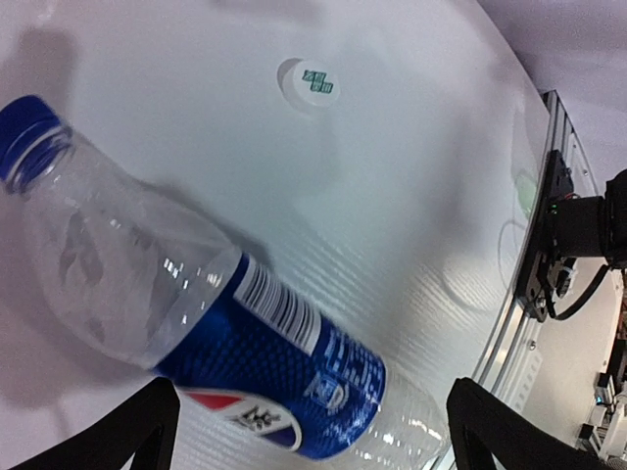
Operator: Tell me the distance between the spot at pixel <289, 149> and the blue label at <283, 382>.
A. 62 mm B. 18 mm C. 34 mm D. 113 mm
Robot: D
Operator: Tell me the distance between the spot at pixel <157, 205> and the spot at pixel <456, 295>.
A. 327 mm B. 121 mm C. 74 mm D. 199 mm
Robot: D
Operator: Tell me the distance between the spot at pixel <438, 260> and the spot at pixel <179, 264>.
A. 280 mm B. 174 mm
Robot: B
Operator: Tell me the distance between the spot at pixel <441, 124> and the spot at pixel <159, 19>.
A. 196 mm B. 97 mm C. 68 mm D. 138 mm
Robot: A
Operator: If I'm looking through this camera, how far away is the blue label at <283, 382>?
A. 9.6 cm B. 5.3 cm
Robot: A
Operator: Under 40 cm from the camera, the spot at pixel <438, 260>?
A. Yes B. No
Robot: A
